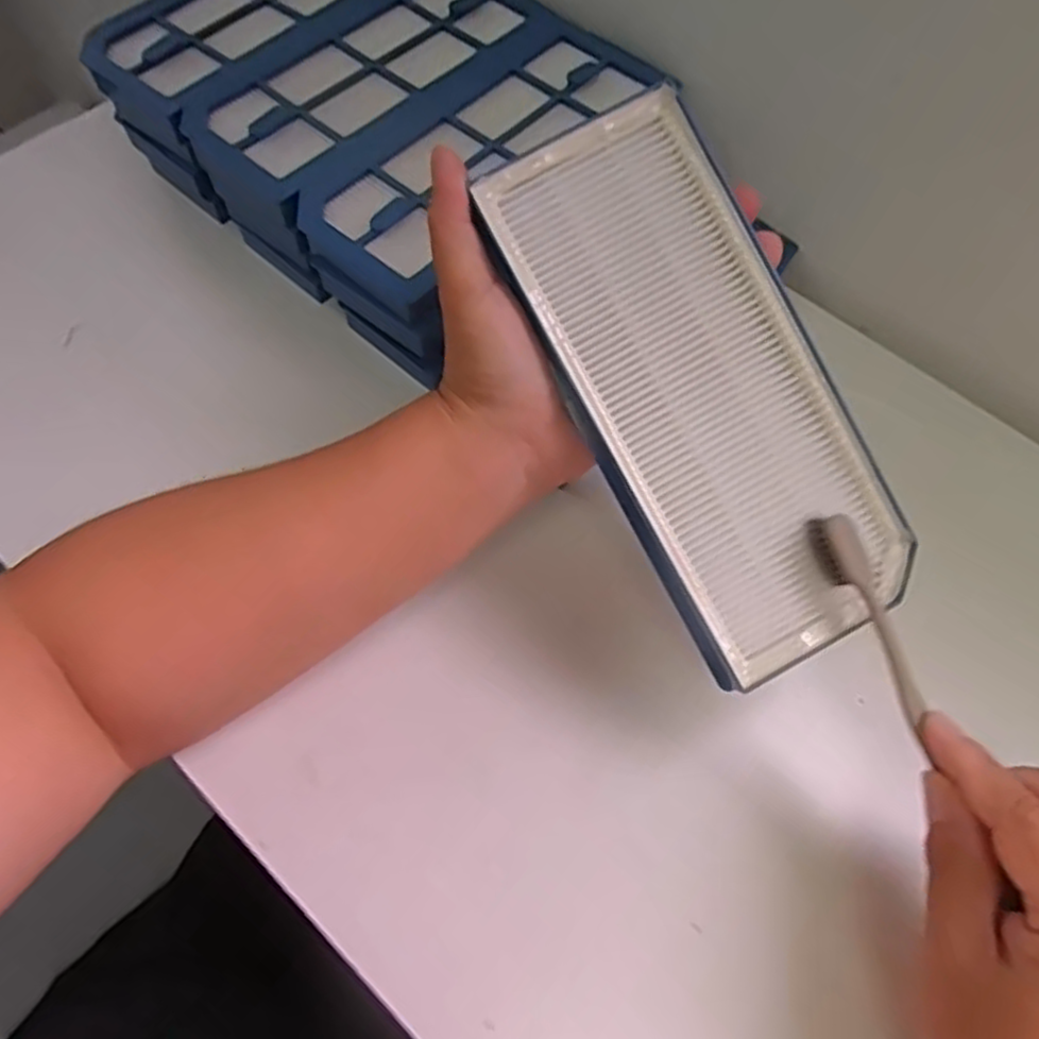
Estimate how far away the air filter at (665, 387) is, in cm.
27.3
